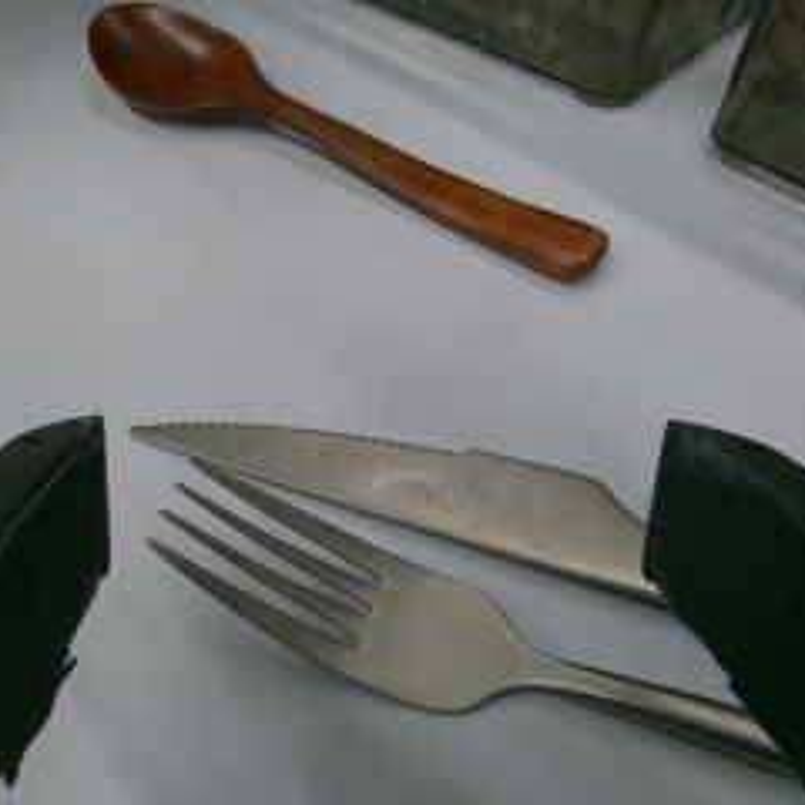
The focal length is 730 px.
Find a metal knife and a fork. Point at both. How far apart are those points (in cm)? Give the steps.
Metal knife: pixel (524, 511), depth ≈ 13.5 cm
Fork: pixel (420, 638), depth ≈ 12.4 cm
Gap in the image plane ≈ 2.9 cm
Depth gap = 13.5 - 12.4 = 1.1 cm
Distance = √(gap in the image plane² + depth gap²) = √(2.9² + 1.1²) = 3.1 cm
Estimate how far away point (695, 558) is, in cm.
8.3
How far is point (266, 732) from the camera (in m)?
0.119
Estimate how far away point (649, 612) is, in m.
0.121
